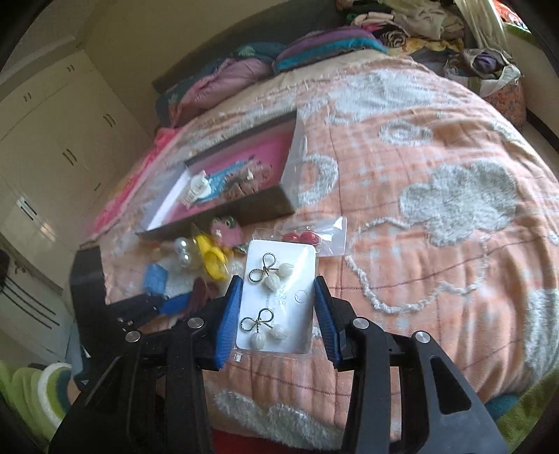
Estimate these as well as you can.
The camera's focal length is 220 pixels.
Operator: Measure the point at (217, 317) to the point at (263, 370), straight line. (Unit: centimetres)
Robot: Just about 10.5 centimetres.
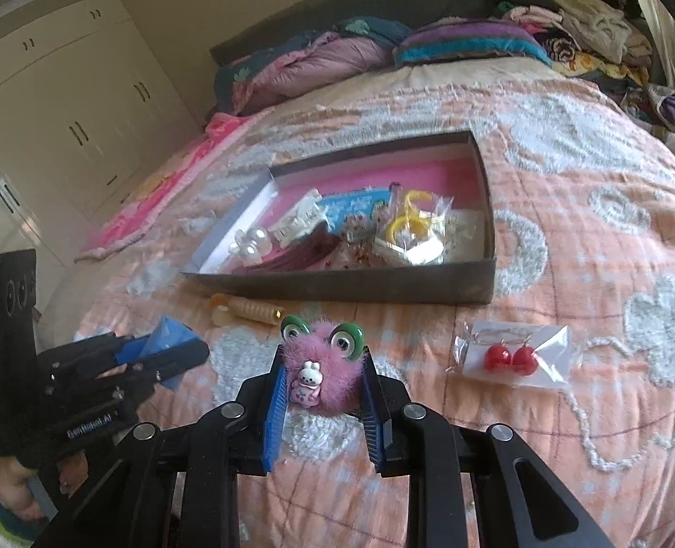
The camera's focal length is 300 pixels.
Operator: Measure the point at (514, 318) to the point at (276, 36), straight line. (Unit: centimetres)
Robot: Just about 234.8 centimetres.
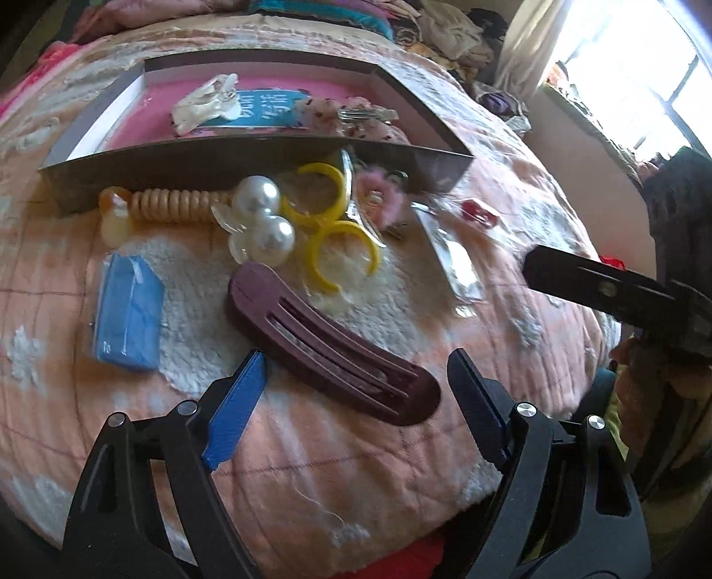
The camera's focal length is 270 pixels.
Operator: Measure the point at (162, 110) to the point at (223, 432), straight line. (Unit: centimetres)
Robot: Just about 26.4 centimetres.
